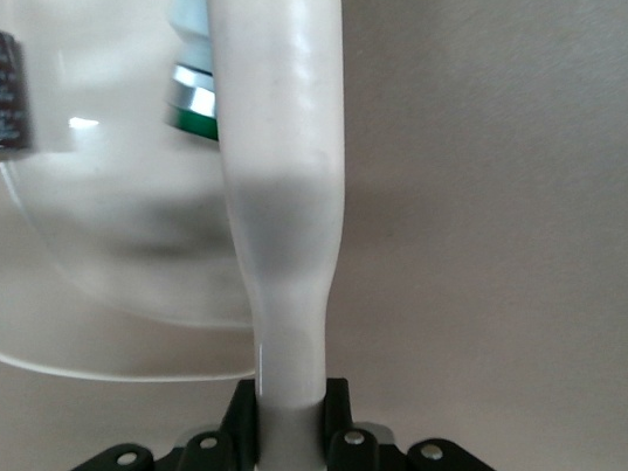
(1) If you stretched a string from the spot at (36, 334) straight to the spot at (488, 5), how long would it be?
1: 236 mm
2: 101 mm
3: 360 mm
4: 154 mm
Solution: 1: 236 mm
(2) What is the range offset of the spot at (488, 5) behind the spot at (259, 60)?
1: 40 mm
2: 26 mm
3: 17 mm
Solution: 1: 40 mm
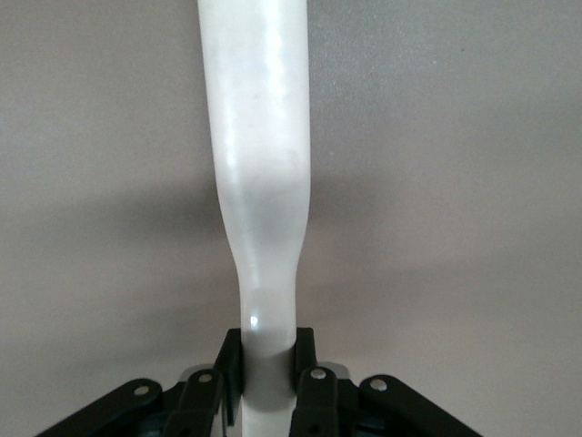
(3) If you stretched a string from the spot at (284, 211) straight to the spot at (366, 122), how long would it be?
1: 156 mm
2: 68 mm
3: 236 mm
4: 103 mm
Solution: 2: 68 mm
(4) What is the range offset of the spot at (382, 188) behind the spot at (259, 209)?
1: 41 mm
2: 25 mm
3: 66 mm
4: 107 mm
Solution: 1: 41 mm
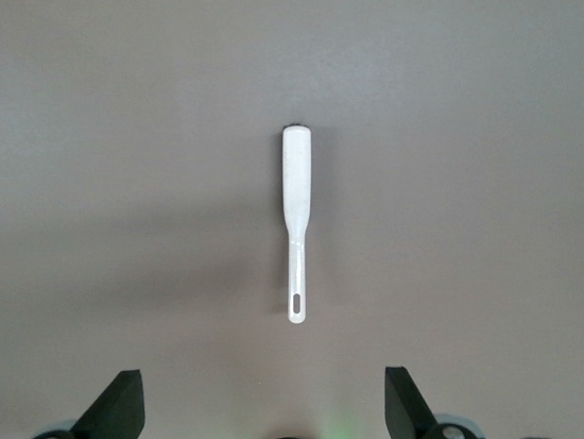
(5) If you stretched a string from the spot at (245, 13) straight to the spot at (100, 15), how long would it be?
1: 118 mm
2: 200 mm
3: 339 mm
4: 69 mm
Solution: 2: 200 mm
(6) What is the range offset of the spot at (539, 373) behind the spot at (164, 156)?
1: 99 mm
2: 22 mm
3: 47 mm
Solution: 1: 99 mm
